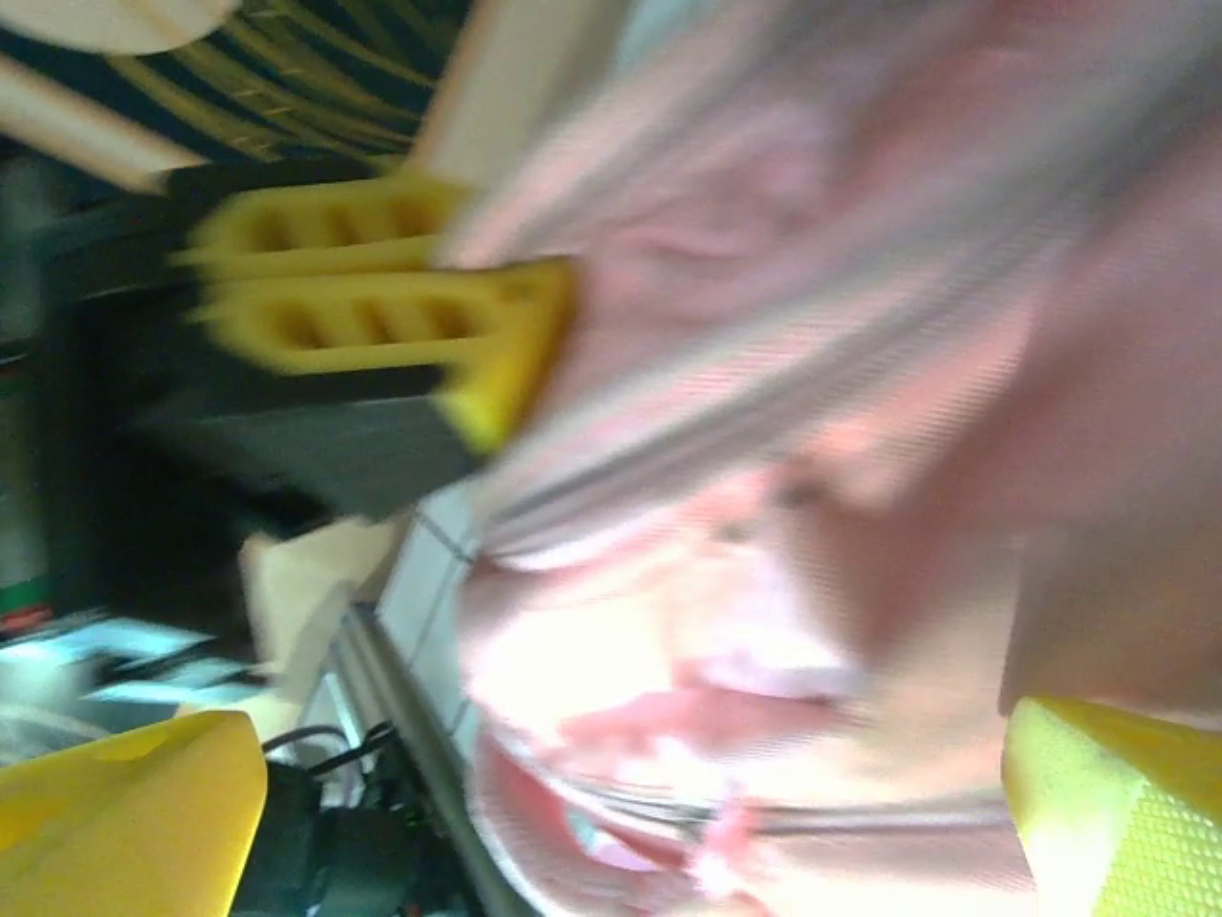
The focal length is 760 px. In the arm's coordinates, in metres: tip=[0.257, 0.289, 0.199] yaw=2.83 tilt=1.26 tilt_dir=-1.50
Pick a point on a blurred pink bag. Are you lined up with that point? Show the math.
Blurred pink bag: at (802, 574)
Going straight down, the gripper lands at: (829, 789)
Offset right in the picture: about 0.017 m, ignoring height (the point only appears left of the landing spot because of the viewpoint)
Offset up in the picture: about 0.022 m
Picture right, in the arm's axes = (cos(yaw), sin(yaw)) = (cos(2.83), sin(2.83)) = (-0.952, 0.307)
Picture up, in the arm's axes = (-sin(yaw), cos(yaw)) = (-0.307, -0.952)
Move = offset right * picture right + offset up * picture up = 0.017 * (-0.952, 0.307) + 0.022 * (-0.307, -0.952) = (-0.023, -0.016) m
Goal = tip + move = (0.257, 0.289) + (-0.023, -0.016) = (0.234, 0.273) m
Distance to move = sqrt((-0.023)^2 + (-0.016)^2) = 0.028 m
Lined up (within 0.02 m)? 0.028 >= 0.02, so no
